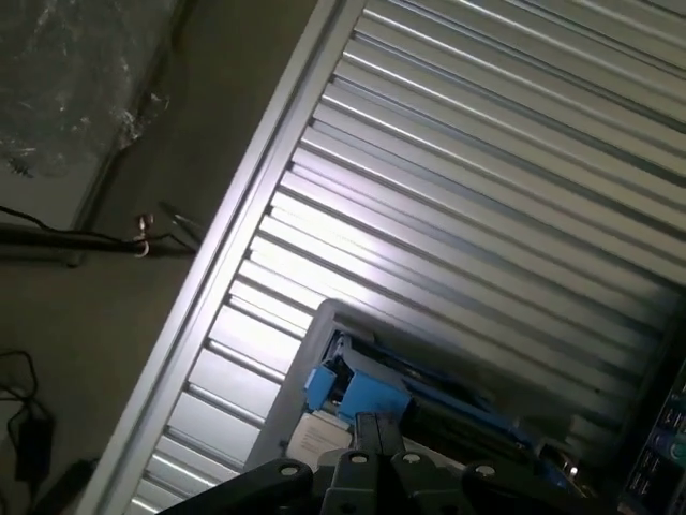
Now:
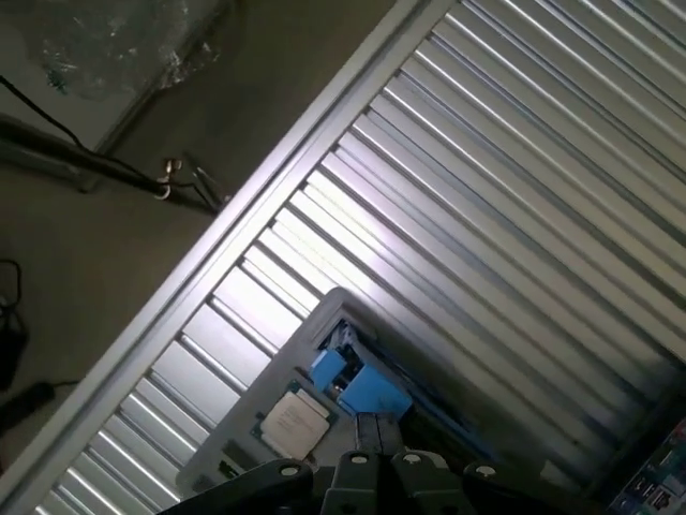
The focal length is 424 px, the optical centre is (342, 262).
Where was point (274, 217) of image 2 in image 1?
[249, 247]
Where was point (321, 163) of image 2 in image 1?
[280, 184]
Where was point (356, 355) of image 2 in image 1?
[346, 365]
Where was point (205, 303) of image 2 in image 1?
[203, 347]
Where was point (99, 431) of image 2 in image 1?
[132, 500]
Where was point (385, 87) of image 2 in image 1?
[323, 95]
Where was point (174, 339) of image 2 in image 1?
[182, 390]
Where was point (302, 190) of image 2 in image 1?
[269, 214]
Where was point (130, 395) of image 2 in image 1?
[153, 456]
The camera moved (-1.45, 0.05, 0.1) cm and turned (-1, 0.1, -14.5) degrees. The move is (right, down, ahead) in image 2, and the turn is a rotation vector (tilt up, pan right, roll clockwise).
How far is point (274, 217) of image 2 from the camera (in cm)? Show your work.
In image 1: (249, 247)
Lens distortion: small
With the camera's turn undone = (249, 247) rotated by (1, -0.1, 14.5) degrees = (256, 217)
Disparity in x = 256 - 274 = -18 px
Pixels from centre = 256 - 342 = -86 px
Depth = (focal length × move right - pixels from centre × move ahead) / disparity = (424 × (-1.45) - (-86) × 0.1) / (-18) = (-614.8 - (-8.6)) / (-18) = -606.2 / (-18) = 33.7 cm
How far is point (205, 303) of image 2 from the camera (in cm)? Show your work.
In image 1: (203, 347)
Lens distortion: small
With the camera's turn undone = (203, 347) rotated by (1, -0.1, 14.5) degrees = (187, 302)
Disparity in x = 187 - 205 = -18 px
Pixels from centre = 187 - 342 = -155 px
Depth = (focal length × move right - pixels from centre × move ahead) / disparity = (424 × (-1.45) - (-155) × 0.1) / (-18) = (-614.8 - (-15.5)) / (-18) = -599.3 / (-18) = 33.3 cm
